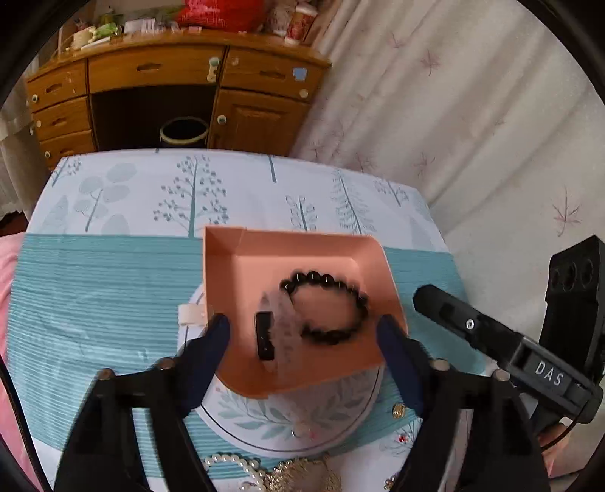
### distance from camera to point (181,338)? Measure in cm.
16.9 cm.

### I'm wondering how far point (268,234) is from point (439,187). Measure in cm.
41.0 cm.

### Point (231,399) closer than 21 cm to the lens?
Yes.

